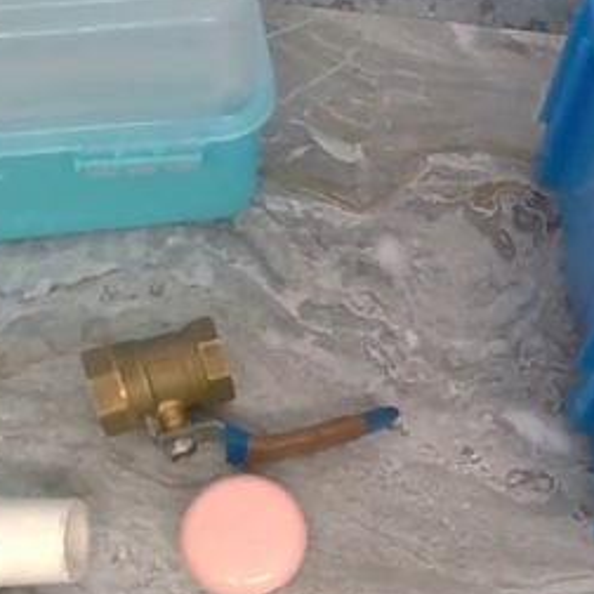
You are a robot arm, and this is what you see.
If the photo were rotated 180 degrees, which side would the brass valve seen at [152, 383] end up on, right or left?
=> right
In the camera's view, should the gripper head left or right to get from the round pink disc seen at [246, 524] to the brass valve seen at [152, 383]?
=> left
